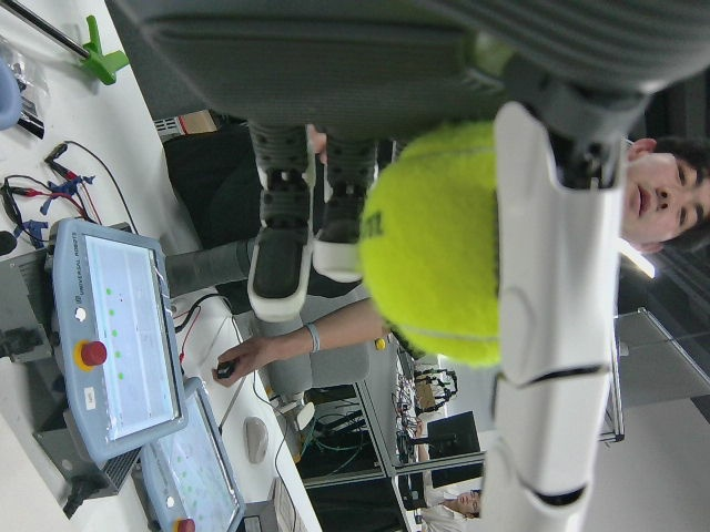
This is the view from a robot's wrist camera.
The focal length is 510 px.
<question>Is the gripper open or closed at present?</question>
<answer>Closed around a ball</answer>
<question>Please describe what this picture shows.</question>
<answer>A robotic hand holds a yellow-green tennis ball in a workspace with tablet-like control panels and cables on a white table, while a person is visible nearby.</answer>
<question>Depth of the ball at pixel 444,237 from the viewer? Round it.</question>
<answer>Approx. 9 centimeters</answer>
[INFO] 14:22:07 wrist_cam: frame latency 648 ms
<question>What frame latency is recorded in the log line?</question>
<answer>648 ms</answer>
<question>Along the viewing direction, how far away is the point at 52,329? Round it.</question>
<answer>Approx. 53 centimeters</answer>
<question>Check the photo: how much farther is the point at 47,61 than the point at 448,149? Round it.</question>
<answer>Approx. 67 centimeters</answer>
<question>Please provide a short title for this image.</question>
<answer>Robotic Hand Holding a Tennis Ball</answer>
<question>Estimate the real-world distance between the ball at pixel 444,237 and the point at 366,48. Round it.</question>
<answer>Approx. 3 centimeters</answer>
